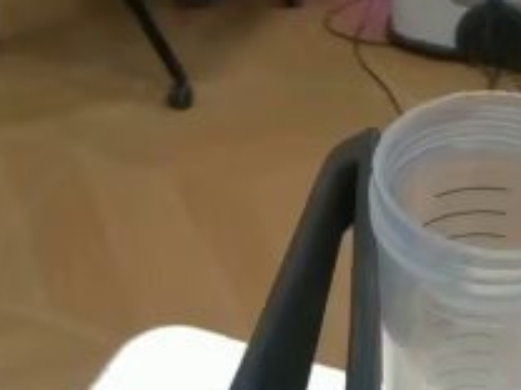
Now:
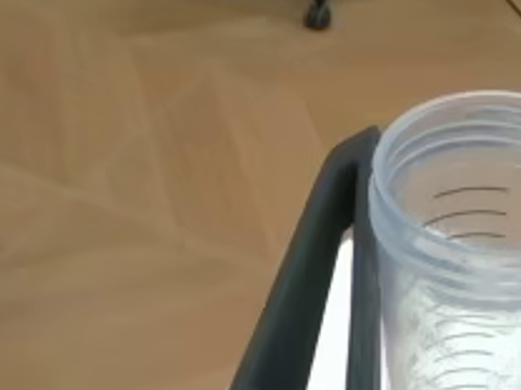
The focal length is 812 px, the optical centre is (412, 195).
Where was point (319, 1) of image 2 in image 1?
[179, 81]
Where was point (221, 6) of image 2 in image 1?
[86, 91]
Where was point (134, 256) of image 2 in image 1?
[8, 347]
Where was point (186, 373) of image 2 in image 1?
out of view
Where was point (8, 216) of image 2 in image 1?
out of view
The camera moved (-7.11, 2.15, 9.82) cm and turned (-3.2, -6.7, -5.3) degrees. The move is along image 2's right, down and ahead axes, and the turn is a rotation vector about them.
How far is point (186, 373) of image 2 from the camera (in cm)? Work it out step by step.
Match in image 1: out of view, so can't triangulate
Depth ≈ 109.8 cm
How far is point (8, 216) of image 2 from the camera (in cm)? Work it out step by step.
Match in image 1: out of view, so can't triangulate
Depth ≈ 128.7 cm
